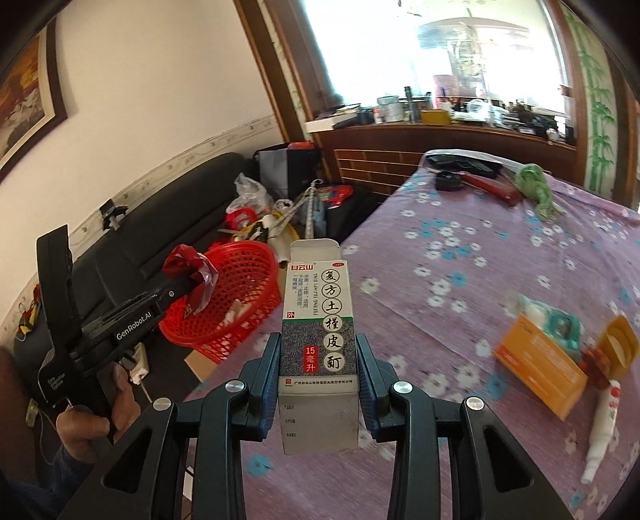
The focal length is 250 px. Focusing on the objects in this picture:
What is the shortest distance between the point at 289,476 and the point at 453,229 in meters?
0.394

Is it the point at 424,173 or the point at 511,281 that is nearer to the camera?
the point at 511,281

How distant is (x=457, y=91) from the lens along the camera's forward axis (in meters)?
0.612

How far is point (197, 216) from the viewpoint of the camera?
3.542 feet

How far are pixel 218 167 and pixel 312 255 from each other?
4.096 ft

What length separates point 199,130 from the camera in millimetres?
1144

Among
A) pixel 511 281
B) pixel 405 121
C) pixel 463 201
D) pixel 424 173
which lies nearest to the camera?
pixel 511 281

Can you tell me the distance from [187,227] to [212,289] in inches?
39.86

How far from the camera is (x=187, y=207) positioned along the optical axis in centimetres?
105.4

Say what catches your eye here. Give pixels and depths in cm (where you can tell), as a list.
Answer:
- green crumpled bag (536, 183)
- purple flowered cloth (460, 260): 29.2 cm
- basket (236, 296)
- orange box (540, 368)
- white tube (600, 428)

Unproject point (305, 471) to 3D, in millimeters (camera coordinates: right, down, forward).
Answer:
(-9, 163, 158)

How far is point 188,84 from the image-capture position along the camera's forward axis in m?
0.957

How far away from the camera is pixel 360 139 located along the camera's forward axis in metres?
0.950

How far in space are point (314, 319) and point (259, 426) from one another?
0.057m

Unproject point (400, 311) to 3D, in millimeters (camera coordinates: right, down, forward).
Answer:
(95, 40, 262)

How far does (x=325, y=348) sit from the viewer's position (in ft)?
0.330

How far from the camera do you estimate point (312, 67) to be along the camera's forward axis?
949 millimetres

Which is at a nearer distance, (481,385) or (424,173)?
(481,385)
